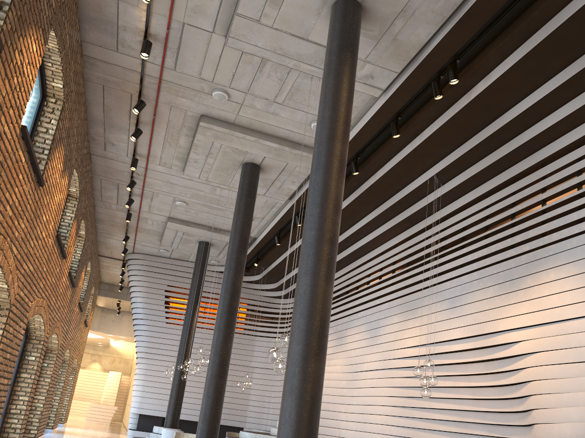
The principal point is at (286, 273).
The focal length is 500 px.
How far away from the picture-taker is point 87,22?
6.94 m

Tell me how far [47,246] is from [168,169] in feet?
11.5

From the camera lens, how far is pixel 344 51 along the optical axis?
561 cm

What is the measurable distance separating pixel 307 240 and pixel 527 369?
379cm

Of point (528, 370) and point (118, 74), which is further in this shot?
point (118, 74)

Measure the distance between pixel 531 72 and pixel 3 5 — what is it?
5793 mm

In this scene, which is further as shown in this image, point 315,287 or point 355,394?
point 355,394

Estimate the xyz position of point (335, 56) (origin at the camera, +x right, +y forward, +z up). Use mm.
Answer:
(539, 5607, 2416)

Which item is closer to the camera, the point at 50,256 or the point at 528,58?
the point at 528,58

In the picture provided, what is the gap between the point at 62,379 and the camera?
1616 centimetres

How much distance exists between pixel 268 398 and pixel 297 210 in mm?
7461

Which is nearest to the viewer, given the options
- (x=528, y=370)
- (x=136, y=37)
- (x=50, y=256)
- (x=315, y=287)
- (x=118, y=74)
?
(x=315, y=287)

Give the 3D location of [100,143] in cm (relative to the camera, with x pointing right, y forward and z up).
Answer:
(-376, 1019, 263)

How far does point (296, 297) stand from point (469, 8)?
12.7 feet

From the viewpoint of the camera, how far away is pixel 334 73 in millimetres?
5538

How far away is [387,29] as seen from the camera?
6211 millimetres

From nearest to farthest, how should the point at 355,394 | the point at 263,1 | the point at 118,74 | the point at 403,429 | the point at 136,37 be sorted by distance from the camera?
the point at 263,1, the point at 136,37, the point at 118,74, the point at 403,429, the point at 355,394

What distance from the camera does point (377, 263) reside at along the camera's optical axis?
1174 cm

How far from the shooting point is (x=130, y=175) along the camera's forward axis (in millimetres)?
11484

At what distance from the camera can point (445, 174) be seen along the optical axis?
855 centimetres

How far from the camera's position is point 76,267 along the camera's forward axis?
12995 millimetres

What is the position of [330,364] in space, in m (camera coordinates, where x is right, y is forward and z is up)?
(1.10, 12.61, -2.29)

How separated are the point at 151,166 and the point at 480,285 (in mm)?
7127
